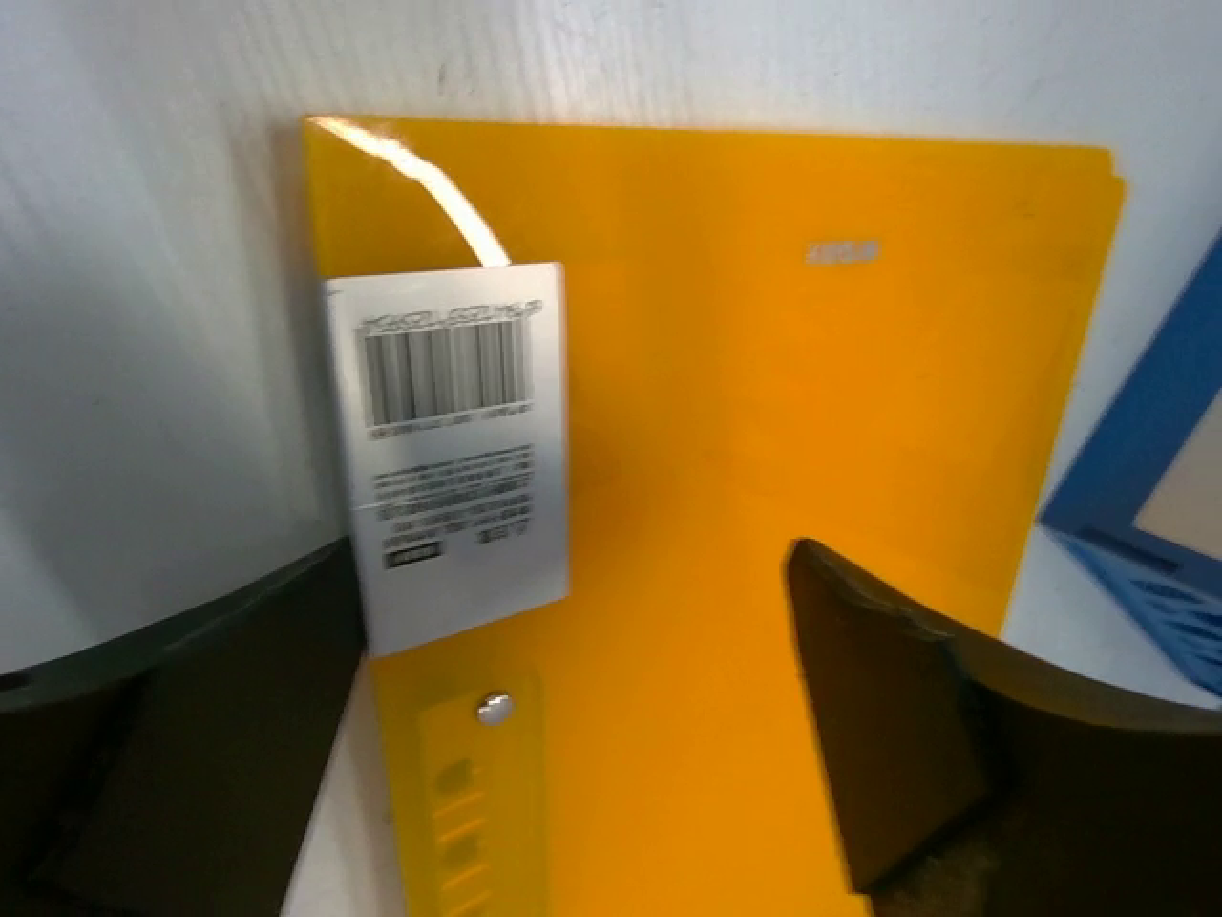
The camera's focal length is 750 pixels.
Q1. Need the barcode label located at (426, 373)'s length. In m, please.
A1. 0.030 meters

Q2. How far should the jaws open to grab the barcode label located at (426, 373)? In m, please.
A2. 0.015 meters

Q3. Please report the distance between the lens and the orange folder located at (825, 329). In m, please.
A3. 0.185 meters

